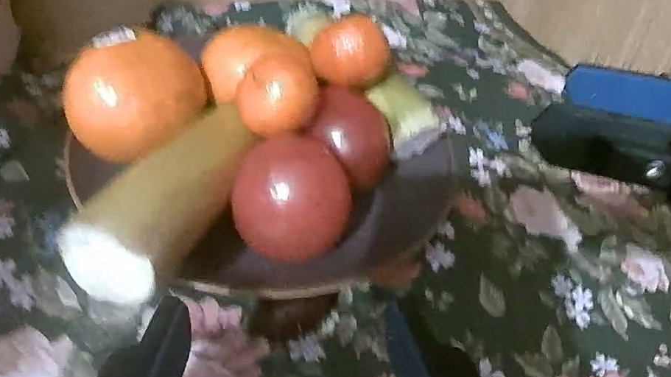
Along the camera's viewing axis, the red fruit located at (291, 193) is 16 centimetres out.
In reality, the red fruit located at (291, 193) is 4 centimetres wide.
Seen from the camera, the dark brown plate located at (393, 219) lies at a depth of 20 centimetres.
